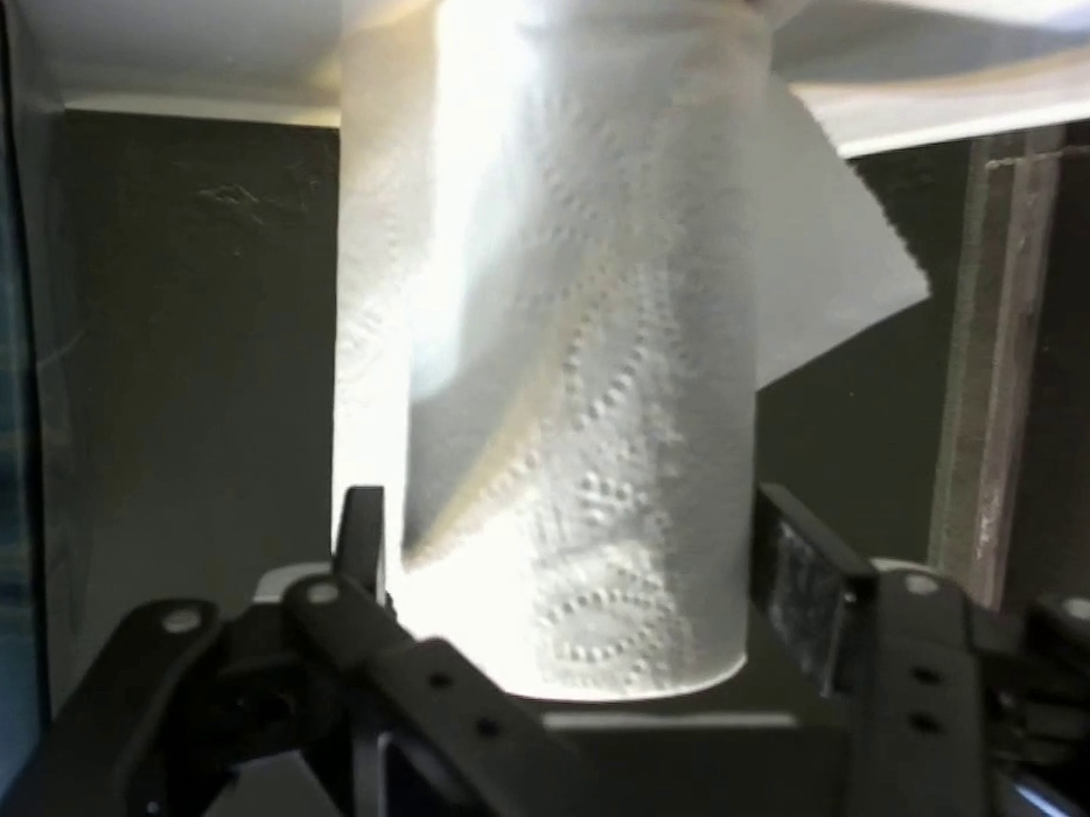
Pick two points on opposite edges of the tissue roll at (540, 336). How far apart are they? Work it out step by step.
Real size ≈ 5.7 cm
Endpoints: (408, 332), (753, 344)
Size in the image = √((753 − 408)² + (344 − 332)²) = 345 px
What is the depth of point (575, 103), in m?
0.125
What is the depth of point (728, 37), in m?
0.128
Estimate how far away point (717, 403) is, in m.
0.137
